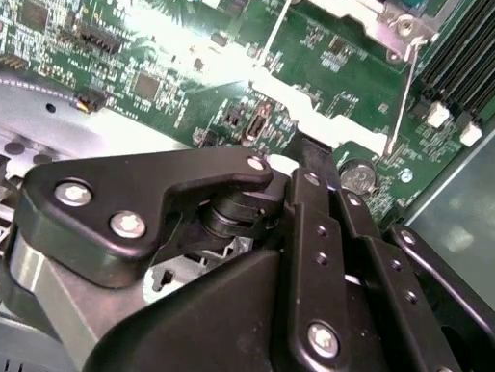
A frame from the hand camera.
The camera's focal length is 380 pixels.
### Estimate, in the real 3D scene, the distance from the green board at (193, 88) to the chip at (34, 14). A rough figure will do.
0.08 m

